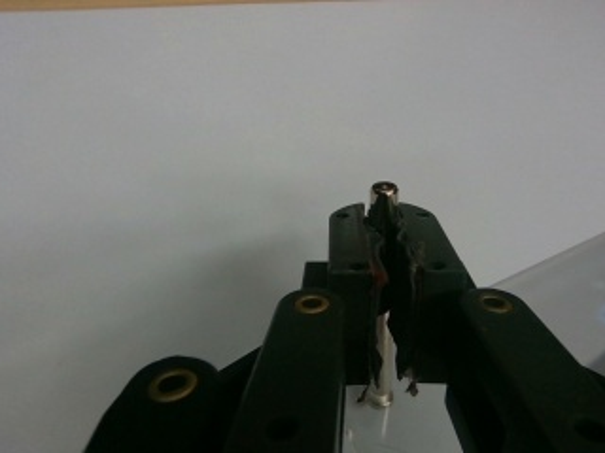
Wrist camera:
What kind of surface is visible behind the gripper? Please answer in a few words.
A plain, pale surface

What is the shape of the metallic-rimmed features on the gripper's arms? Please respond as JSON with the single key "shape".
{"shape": "circular"}

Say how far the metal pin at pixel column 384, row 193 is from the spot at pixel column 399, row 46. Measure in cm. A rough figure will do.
15 cm.

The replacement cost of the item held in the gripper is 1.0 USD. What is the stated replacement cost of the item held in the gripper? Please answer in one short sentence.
The stated replacement cost is 1.0 USD.

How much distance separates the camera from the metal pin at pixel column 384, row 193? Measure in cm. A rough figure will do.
10 cm.

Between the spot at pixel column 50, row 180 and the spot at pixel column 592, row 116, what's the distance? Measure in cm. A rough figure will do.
27 cm.

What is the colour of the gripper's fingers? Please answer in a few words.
Black

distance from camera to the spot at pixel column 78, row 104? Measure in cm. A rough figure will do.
16 cm.

